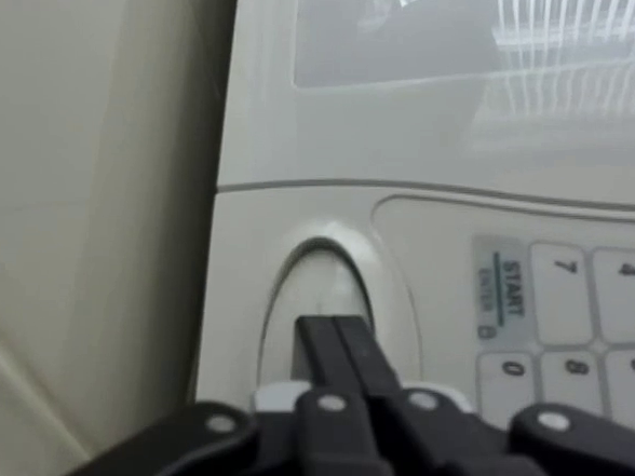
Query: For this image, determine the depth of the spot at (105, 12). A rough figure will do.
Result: 19 centimetres
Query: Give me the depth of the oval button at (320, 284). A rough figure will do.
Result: 19 centimetres
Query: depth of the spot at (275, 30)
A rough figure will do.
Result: 24 centimetres
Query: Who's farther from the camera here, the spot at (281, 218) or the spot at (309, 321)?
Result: the spot at (281, 218)
